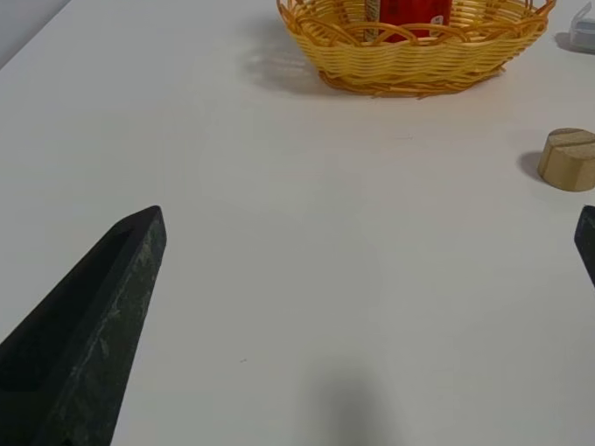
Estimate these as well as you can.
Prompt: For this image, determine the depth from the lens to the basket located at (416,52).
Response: The depth of the basket located at (416,52) is 33.8 centimeters.

